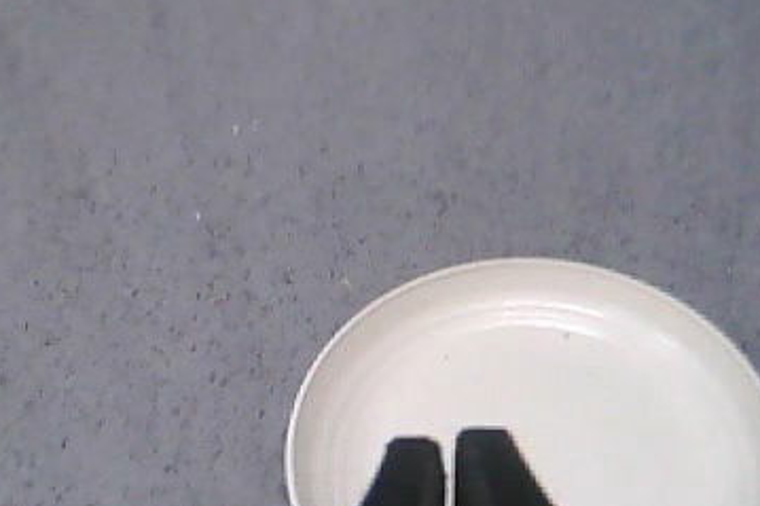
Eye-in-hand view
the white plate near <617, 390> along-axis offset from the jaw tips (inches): 11.8
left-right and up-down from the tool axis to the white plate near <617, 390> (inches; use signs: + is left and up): (-3.3, -6.2)
